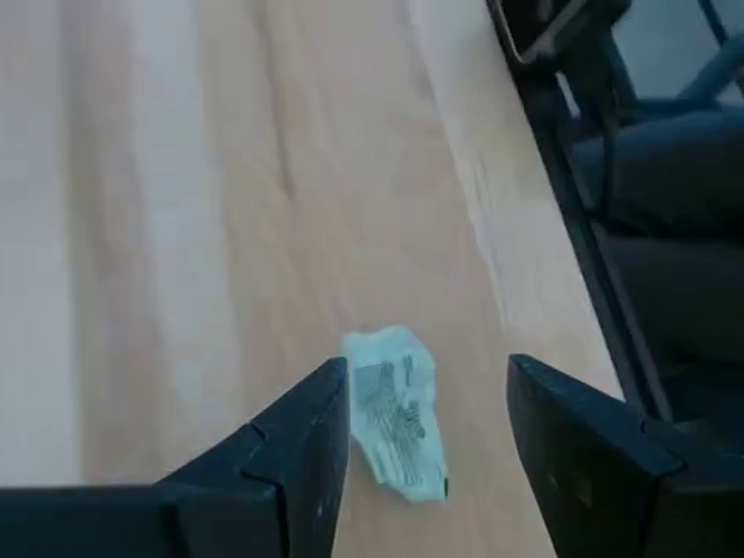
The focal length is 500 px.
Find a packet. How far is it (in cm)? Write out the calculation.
Location: (425, 372)
Endpoints: (384, 327), (404, 496)
Size in the image = √((404 − 384)² + (496 − 327)²) = 170 px
True size ≈ 5.6 cm
Depth = focal length × true size / size in the image = 500 × 5.6 / 170 = 16.5 cm
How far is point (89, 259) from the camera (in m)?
0.159
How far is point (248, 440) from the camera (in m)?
0.069
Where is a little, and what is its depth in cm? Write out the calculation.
Location: (399, 417)
Endpoints: (384, 328), (404, 497)
Size in the image = √((404 − 384)² + (497 − 328)²) = 170 px
True size ≈ 5.6 cm
Depth = focal length × true size / size in the image = 500 × 5.6 / 170 = 16.5 cm
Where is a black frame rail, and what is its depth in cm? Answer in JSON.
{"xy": [561, 172], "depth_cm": 23.0}
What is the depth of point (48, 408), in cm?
14.2
